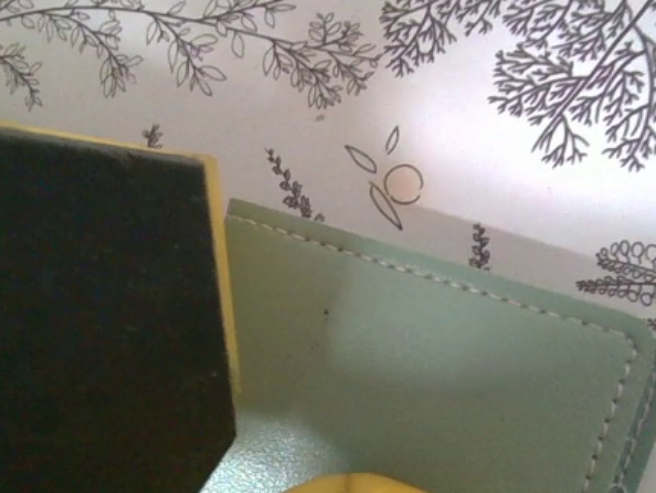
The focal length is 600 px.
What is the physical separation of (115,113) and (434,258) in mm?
79

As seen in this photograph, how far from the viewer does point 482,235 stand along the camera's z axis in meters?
0.10

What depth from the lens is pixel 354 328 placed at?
102 mm

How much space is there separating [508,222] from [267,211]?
0.04 meters

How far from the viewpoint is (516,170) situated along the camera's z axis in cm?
10.3

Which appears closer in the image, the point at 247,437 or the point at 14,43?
the point at 247,437

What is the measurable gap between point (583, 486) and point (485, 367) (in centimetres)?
2.4

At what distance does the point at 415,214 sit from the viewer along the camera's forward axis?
0.11m

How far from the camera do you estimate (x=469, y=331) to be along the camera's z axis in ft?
0.32

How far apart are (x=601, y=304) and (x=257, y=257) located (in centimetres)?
6.0

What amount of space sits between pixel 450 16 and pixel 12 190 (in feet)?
0.29

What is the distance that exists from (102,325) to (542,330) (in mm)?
67

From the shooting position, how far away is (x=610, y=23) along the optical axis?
100 mm

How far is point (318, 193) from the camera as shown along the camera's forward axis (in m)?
0.12

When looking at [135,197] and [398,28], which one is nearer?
[135,197]

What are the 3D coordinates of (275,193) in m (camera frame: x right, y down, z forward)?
(-0.010, -0.010, 0.118)

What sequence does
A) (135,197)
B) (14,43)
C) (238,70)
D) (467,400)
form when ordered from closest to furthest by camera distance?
(135,197), (467,400), (238,70), (14,43)

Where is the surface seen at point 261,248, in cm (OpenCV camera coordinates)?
(-1.2, 0.0, 11.0)

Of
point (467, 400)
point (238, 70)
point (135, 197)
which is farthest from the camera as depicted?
point (238, 70)

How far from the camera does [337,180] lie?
0.375ft

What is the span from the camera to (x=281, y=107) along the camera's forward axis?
0.12 meters

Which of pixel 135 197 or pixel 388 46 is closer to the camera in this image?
pixel 135 197

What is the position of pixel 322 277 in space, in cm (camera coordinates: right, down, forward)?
(-0.1, 0.5, 10.6)
